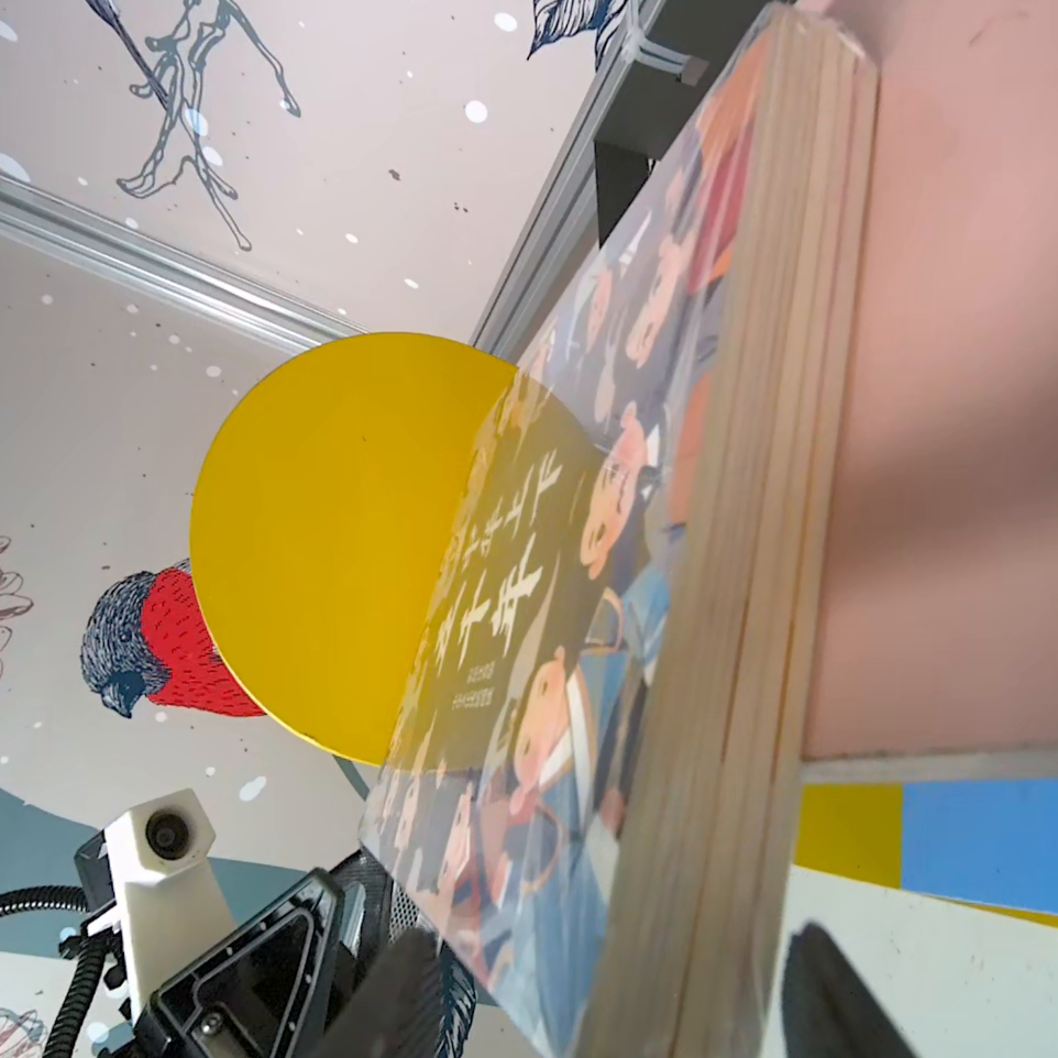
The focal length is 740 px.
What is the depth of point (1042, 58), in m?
0.11
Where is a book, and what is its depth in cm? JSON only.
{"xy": [582, 812], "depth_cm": 10.8}
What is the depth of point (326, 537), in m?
0.34
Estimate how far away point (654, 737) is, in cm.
10.0
